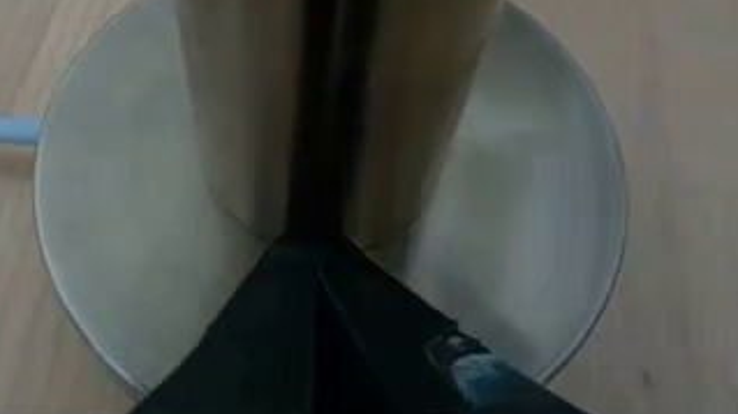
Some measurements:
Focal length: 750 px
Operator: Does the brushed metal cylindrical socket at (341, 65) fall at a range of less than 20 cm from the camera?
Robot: yep
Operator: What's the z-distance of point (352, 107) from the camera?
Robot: The depth is 9.0 cm.
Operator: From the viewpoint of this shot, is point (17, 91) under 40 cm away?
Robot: yep
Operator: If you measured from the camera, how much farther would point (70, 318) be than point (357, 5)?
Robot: 4.1 cm behind.
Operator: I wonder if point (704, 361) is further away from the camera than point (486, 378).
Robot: yep
